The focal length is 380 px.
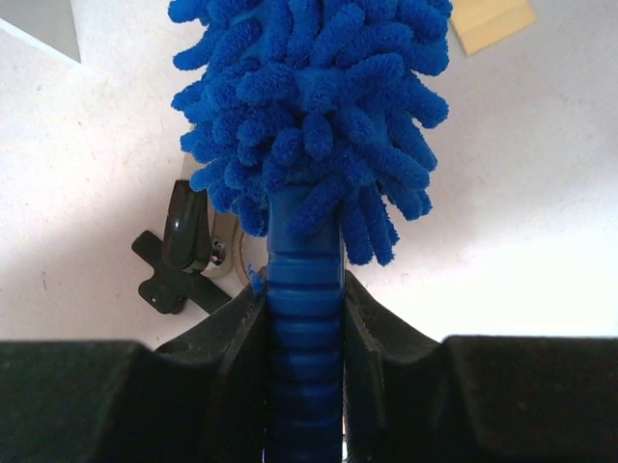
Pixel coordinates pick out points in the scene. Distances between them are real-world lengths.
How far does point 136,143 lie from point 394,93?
0.970ft

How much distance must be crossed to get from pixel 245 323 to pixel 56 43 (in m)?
0.371

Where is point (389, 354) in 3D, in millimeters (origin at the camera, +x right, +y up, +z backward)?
(14, -22, -68)

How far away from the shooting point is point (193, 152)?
0.120 meters

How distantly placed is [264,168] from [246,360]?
0.055 m

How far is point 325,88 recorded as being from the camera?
0.330 ft

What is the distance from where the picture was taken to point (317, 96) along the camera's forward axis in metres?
0.101

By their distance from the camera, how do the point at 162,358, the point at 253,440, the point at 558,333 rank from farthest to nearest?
the point at 558,333
the point at 253,440
the point at 162,358

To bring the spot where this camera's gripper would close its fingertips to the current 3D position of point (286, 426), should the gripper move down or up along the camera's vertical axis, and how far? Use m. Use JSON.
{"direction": "down", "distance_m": 0.041}

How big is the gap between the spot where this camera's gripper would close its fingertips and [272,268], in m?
0.034

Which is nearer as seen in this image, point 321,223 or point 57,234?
point 321,223

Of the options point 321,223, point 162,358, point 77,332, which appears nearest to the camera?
point 162,358

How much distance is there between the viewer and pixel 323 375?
11.4 cm

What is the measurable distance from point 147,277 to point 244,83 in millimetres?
273

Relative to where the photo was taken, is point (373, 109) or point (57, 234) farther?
point (57, 234)

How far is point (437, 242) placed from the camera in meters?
0.277

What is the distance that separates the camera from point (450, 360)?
3.8 cm

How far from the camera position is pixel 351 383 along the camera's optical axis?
9.4 centimetres

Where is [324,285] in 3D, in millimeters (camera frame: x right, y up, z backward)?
(5, -17, -116)

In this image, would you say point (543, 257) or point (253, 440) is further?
point (543, 257)

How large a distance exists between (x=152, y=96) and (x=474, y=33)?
0.269 m

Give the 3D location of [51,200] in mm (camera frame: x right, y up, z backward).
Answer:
(-245, 29, -357)

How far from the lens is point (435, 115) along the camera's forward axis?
112mm

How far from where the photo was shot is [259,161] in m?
0.113

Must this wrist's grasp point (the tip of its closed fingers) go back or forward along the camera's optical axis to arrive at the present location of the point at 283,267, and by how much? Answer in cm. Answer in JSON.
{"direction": "back", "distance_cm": 3.3}

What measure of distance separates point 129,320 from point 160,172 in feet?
0.440

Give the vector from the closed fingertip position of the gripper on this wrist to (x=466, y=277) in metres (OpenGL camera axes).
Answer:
(0.115, -0.015, -0.122)
